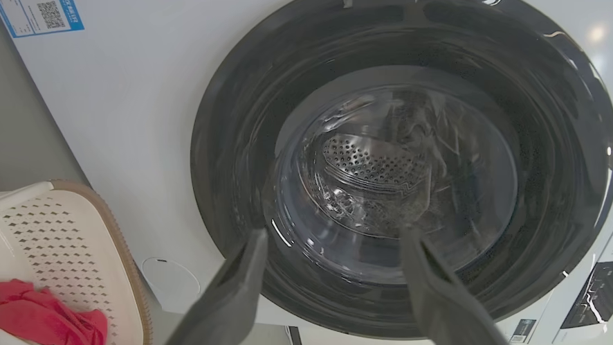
The spot at pixel (586, 112) appears at a camera distance of 28.2 centimeters.
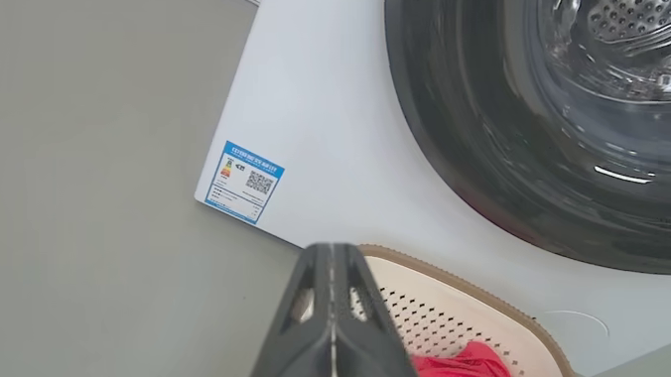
The spot at pixel (604, 153) appears at a camera distance of 41.2 centimeters.
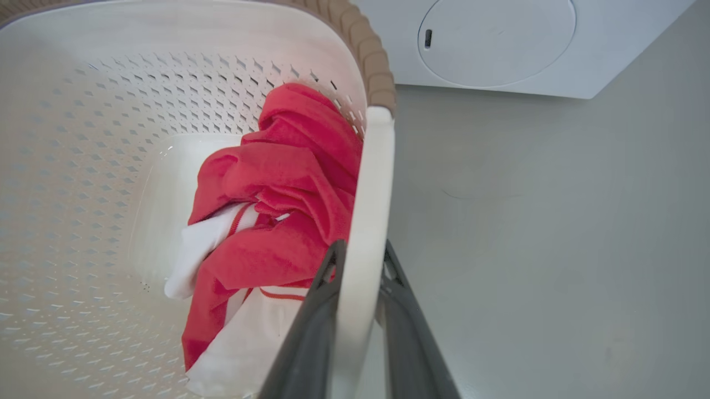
The spot at pixel (417, 173) appears at a camera distance of 28.9 centimeters.
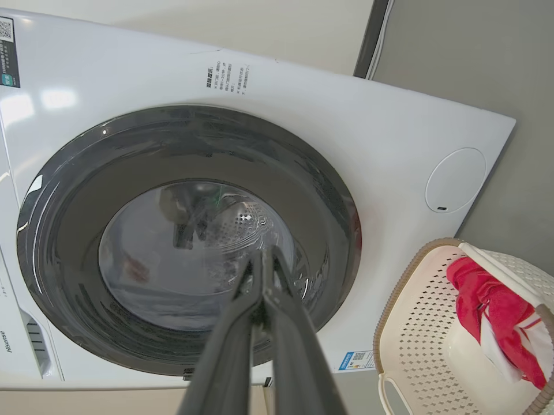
The spot at pixel (44, 329) appears at a camera distance of 44.4 centimeters.
